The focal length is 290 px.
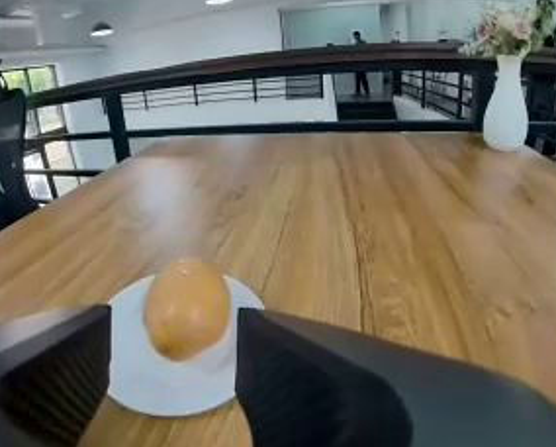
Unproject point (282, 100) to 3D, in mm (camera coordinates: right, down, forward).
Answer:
(197, -2505, 5929)

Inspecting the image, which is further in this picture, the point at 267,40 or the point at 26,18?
the point at 267,40

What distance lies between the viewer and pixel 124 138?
1.024 metres

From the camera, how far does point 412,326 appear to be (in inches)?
10.39

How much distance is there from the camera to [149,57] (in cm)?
539.8

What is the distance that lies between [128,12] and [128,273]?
7169 mm

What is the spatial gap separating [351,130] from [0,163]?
1.360 metres

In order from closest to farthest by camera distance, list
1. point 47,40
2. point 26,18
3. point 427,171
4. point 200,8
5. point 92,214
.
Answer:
point 92,214 < point 427,171 < point 26,18 < point 47,40 < point 200,8

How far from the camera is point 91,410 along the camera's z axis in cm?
7.7

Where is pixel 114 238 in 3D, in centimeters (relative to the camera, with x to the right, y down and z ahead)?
(-21.9, 2.7, 36.4)

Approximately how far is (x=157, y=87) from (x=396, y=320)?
3.204 ft

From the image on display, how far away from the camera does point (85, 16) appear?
4.373m

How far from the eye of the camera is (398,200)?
46.0 cm

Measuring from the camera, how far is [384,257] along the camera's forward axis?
1.133ft

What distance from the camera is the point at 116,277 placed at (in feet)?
0.977

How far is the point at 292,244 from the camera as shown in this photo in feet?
1.208

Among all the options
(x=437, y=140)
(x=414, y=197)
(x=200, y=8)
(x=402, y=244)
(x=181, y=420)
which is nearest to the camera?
(x=181, y=420)

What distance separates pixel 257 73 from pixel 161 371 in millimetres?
838

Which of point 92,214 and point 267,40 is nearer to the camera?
point 92,214

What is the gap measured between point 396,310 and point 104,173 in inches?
24.20

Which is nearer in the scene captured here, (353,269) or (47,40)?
(353,269)

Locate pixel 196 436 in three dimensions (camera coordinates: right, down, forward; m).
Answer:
(-0.043, 0.142, 0.176)

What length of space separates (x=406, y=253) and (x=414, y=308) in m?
0.084
